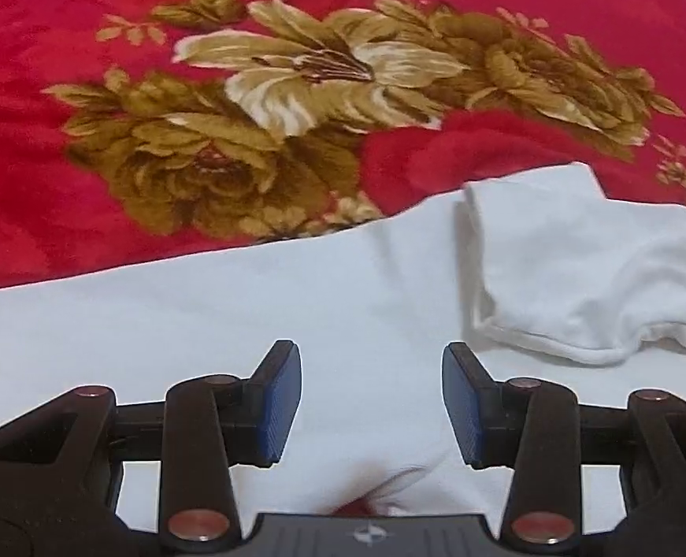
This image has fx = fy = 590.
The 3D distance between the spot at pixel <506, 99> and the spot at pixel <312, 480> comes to 12.7 in.
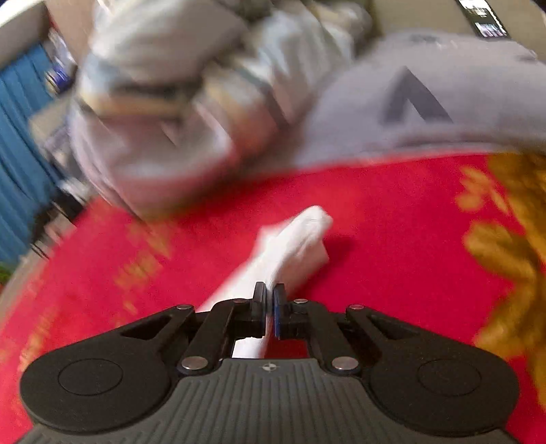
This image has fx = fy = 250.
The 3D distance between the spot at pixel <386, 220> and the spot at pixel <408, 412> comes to 7.3 in.
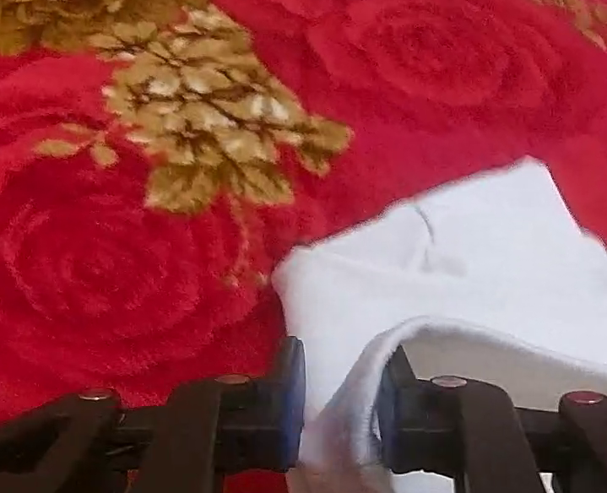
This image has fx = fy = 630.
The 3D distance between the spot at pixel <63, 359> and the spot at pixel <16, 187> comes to 3.1 in.
